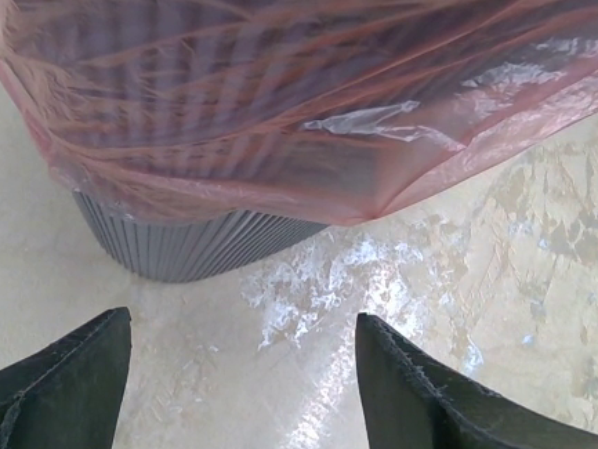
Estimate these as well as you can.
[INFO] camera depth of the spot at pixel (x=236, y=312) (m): 0.329
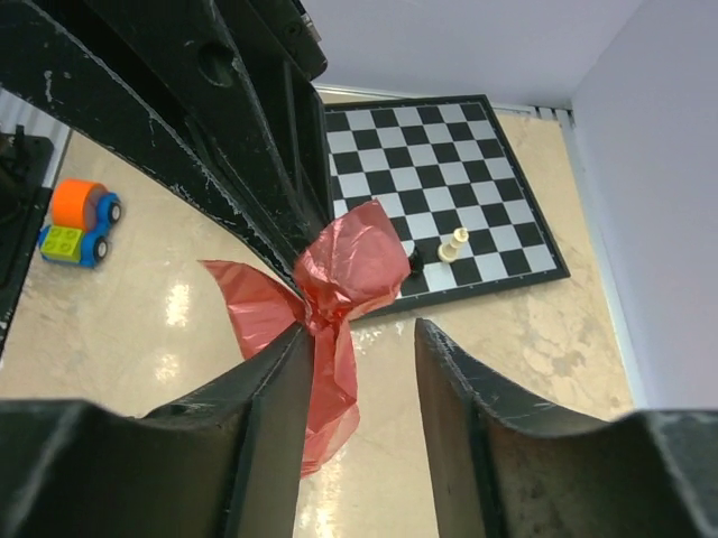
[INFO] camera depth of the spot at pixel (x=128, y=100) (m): 0.099
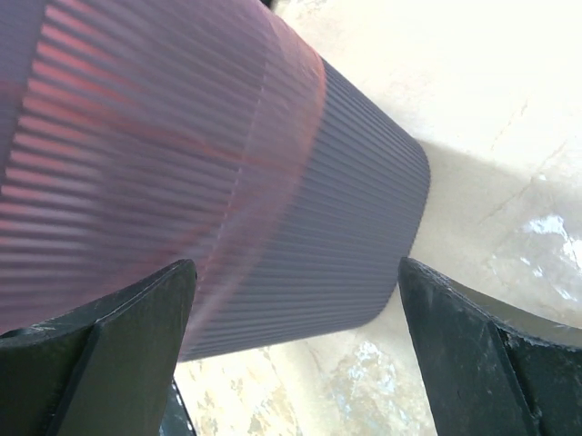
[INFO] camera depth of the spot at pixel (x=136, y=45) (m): 0.123
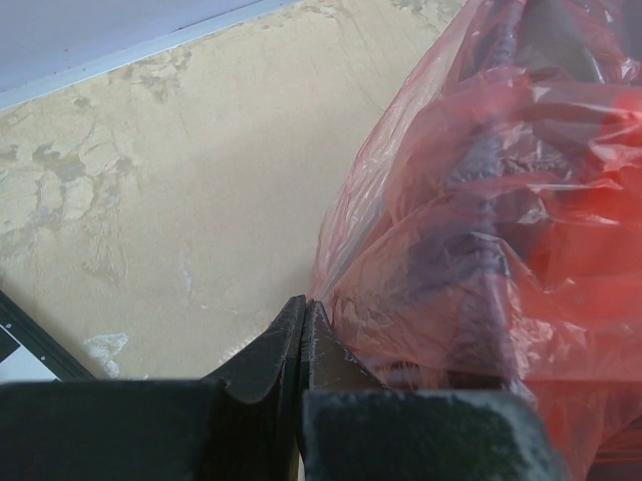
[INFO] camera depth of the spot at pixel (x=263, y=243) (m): 0.371
